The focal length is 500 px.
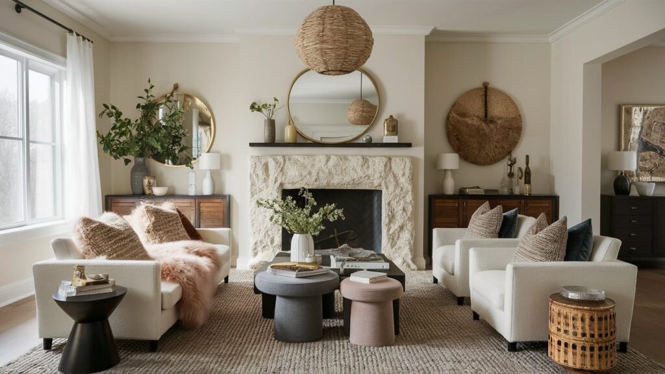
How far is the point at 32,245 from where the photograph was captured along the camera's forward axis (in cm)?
450

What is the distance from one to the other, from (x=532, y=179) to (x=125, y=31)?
5.26 meters

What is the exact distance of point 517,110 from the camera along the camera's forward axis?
20.1 ft

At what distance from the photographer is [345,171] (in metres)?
5.64

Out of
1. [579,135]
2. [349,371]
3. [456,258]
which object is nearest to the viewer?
[349,371]

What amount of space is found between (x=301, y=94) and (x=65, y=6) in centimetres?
251

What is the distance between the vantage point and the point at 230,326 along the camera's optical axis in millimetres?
3484

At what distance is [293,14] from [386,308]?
3.40 m

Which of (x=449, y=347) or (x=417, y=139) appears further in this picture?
(x=417, y=139)

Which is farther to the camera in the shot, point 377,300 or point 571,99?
point 571,99

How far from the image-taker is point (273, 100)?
5.71m

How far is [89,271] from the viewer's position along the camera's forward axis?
2885mm

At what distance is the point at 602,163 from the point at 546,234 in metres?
3.68

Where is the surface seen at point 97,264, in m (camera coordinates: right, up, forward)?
(-1.37, -0.45, 2.89)

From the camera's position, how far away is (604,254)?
9.95ft

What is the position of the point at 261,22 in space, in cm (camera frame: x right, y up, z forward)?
(-78, 181, 545)

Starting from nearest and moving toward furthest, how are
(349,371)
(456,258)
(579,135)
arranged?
1. (349,371)
2. (456,258)
3. (579,135)

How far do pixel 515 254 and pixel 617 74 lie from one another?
13.4 ft

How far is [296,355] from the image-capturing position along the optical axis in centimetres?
292

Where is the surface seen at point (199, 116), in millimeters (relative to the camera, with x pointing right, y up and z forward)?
(-1632, 861, 6066)

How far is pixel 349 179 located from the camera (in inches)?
222

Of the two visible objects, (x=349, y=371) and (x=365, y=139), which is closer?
(x=349, y=371)

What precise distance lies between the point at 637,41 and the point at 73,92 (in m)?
5.34
